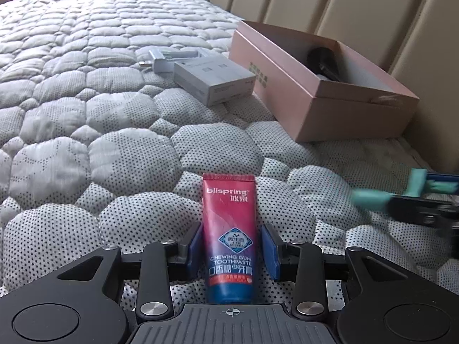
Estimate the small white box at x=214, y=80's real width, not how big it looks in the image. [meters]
approximately 0.082 m
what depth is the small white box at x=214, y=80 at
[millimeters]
approximately 257 mm
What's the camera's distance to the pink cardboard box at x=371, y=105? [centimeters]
approximately 25.2 cm
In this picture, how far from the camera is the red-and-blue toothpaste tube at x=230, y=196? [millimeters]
approximately 154 mm
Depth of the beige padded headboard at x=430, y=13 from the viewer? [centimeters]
approximately 25.1 cm
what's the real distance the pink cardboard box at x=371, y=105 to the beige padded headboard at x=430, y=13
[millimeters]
approximately 208 mm
